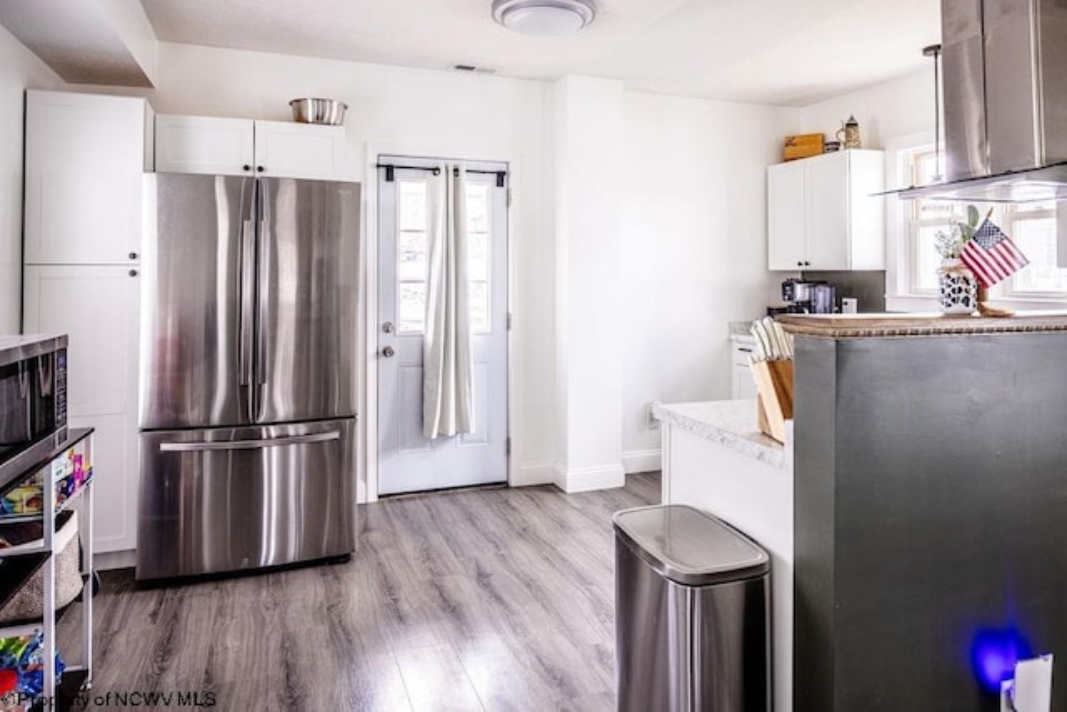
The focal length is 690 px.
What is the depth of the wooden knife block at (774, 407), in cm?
175.2
